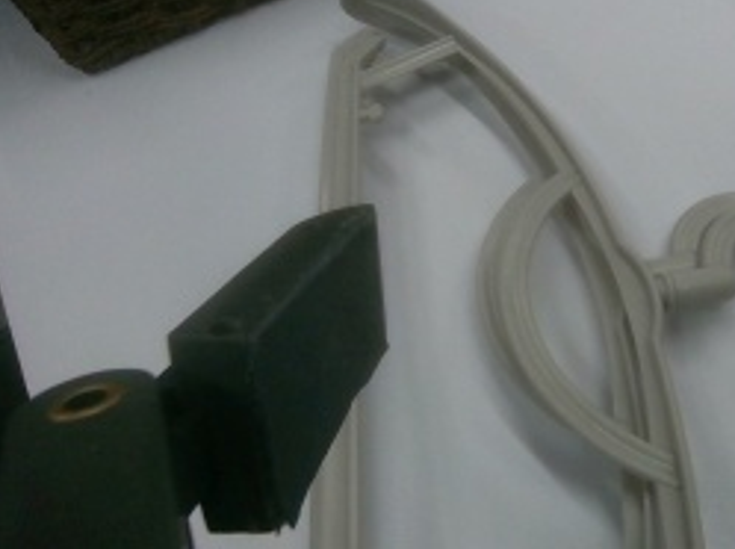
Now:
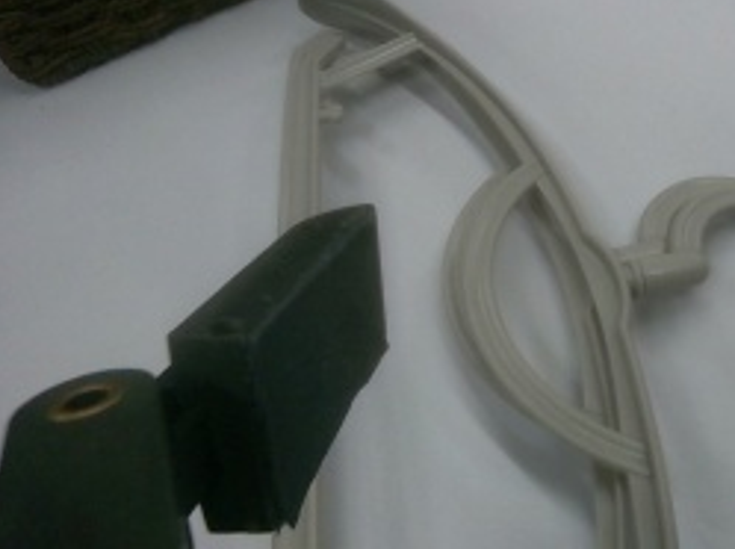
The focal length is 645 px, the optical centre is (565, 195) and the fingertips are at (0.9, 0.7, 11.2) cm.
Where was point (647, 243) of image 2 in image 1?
[679, 256]
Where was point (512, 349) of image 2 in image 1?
[546, 356]
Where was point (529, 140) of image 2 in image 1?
[565, 148]
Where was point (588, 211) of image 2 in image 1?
[622, 221]
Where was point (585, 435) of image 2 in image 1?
[615, 443]
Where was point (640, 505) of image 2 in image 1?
[668, 515]
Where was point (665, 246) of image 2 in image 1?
[697, 260]
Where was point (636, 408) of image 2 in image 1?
[665, 420]
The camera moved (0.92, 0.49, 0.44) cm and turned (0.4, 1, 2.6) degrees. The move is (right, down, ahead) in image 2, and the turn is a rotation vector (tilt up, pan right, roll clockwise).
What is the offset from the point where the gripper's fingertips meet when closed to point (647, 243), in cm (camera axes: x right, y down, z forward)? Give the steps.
Match in image 1: (679, 256)
Lens distortion: small
With the camera's turn undone = (679, 256) rotated by (-0.4, -1, -2.6) degrees = (670, 255)
Disparity in x = 670 - 647 = 23 px
Pixels from centre = 670 - 565 = 105 px
Depth = (focal length × move right - pixels from centre × move ahead) / disparity = (645 × 0.92 - 105 × 0.44) / 23 = (593.4 - 46.2) / 23 = 547.2 / 23 = 23.8 cm
Right of the camera = (x - centre x) × depth / focal length = (647 - 565) × 23.8 / 645 = 3.0 cm
Down from the camera = (y - centre y) × depth / focal length = (243 - 195) × 23.8 / 645 = 1.8 cm
From the fingertips = (right, down, depth) - fingertips = (3.0, 1.8, 23.8) - (0.9, 0.7, 11.2) = (2.1, 1.1, 12.6) cm
Between the fingers? no
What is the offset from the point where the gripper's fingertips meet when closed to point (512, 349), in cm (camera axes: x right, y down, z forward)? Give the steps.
Match in image 1: (546, 356)
Lens distortion: small
With the camera's turn undone = (546, 356) rotated by (-0.4, -1, -2.6) degrees = (542, 362)
Disparity in x = 542 - 512 = 30 px
Pixels from centre = 542 - 565 = -23 px
Depth = (focal length × move right - pixels from centre × move ahead) / disparity = (645 × 0.92 - (-23) × 0.44) / 30 = (593.4 - (-10.12)) / 30 = 603.52 / 30 = 20.1 cm
Right of the camera = (x - centre x) × depth / focal length = (512 - 565) × 20.1 / 645 = -1.7 cm
Down from the camera = (y - centre y) × depth / focal length = (349 - 195) × 20.1 / 645 = 4.8 cm
From the fingertips = (right, down, depth) - fingertips = (-1.7, 4.8, 20.1) - (0.9, 0.7, 11.2) = (-2.6, 4.1, 8.9) cm
Between the fingers? no
